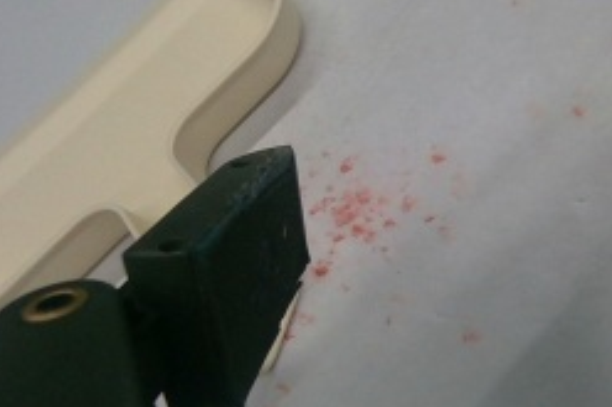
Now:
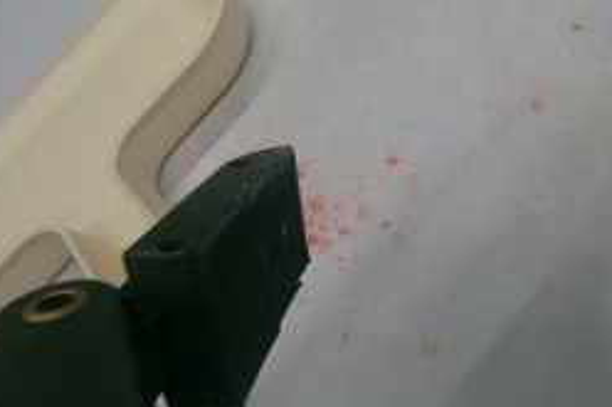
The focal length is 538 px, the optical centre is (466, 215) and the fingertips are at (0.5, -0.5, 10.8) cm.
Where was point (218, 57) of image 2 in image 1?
[272, 54]
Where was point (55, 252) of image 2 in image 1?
[112, 229]
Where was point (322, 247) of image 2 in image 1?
[366, 238]
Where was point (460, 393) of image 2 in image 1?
[499, 380]
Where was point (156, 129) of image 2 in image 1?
[212, 118]
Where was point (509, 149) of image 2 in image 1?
[551, 152]
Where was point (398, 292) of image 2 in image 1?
[440, 282]
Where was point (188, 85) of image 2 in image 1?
[244, 78]
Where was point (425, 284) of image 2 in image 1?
[467, 276]
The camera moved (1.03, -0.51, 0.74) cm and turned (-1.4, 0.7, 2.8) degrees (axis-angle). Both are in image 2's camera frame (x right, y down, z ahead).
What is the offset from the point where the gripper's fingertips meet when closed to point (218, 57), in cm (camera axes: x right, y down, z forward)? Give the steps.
Same point in image 1: (272, 54)
Lens distortion: small
Without the rotation = (272, 54) rotated by (1.4, -0.7, -2.8) degrees = (255, 49)
Parallax in x = 255 − 218 = 37 px
Pixels from centre = 255 − 466 = -211 px
Depth = (focal length × move right − pixels from centre × move ahead) / parallax = (538 × 1.03 − (-211) × 0.74) / 37 = (554.14 − (-156.14)) / 37 = 710.28 / 37 = 19.2 cm
Right of the camera = (x − centre x) × depth / focal length = (218 − 466) × 19.2 / 538 = -8.9 cm
Down from the camera = (y − centre y) × depth / focal length = (57 − 215) × 19.2 / 538 = -5.6 cm
From the fingertips = (right, down, depth) − fingertips = (-8.9, -5.6, 19.2) − (0.5, -0.5, 10.8) = (-9.4, -5.1, 8.4) cm
Between the fingers? no
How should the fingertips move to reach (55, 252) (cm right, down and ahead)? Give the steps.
Same point in image 1: (112, 229)
Lens distortion: small
Without the rotation = (112, 229) rotated by (1.4, -0.7, -2.8) degrees = (104, 233)
Parallax in x = 104 − 55 = 49 px
Pixels from centre = 104 − 466 = -362 px
Depth = (focal length × move right − pixels from centre × move ahead) / parallax = (538 × 1.03 − (-362) × 0.74) / 49 = (554.14 − (-267.88)) / 49 = 822.02 / 49 = 16.8 cm
Right of the camera ≈ -13.0 cm
Down from the camera ≈ 1.2 cm
From the fingertips = (right, down, depth) − fingertips = (-13.0, 1.2, 16.8) − (0.5, -0.5, 10.8) = (-13.5, 1.7, 6.0) cm
Between the fingers? no
